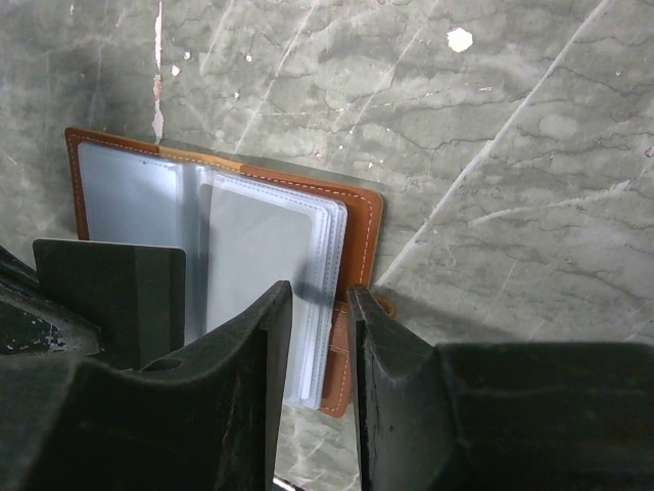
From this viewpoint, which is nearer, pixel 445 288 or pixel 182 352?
pixel 182 352

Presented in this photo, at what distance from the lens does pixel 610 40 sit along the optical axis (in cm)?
10.9

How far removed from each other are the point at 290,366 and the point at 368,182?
0.271ft

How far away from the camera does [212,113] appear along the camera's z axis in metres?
0.163

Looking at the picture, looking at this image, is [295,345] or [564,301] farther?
[295,345]

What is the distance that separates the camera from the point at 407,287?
155 millimetres

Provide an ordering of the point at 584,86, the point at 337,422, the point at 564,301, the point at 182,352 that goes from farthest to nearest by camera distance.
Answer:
1. the point at 337,422
2. the point at 564,301
3. the point at 584,86
4. the point at 182,352

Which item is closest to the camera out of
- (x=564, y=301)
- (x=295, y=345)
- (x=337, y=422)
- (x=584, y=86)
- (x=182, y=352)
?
(x=182, y=352)

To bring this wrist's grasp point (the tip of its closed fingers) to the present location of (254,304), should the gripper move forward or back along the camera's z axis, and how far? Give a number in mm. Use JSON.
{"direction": "back", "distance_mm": 26}

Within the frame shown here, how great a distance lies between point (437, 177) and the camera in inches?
5.43

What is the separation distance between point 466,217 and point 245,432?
9.9cm

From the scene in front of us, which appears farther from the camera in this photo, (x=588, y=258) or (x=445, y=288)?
(x=445, y=288)

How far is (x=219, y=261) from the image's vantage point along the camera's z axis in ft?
0.558

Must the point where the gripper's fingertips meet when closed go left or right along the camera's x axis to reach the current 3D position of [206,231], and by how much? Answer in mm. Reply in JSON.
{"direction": "left", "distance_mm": 50}

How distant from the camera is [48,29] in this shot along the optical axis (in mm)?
181

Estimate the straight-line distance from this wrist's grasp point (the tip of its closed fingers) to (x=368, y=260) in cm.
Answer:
1.9

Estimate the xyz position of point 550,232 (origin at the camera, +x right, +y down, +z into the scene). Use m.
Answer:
(0.070, -0.003, 0.130)

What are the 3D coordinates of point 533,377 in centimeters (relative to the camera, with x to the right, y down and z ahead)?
(1.6, 1.1, 3.3)

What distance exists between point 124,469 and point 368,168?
0.121 metres

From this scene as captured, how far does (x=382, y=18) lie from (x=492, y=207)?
7.1 centimetres

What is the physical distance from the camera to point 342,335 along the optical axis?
16.3 cm

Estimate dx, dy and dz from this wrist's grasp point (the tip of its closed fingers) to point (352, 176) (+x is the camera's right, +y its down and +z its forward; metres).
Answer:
(0.010, -0.041, 0.000)

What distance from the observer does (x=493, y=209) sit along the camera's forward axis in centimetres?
13.4

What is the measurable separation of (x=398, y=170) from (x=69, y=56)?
6.30 inches

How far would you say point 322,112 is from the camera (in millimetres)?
146

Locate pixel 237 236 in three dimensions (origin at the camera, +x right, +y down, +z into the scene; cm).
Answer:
(-3.9, -0.2, 16.2)

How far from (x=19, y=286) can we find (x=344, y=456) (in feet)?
0.519
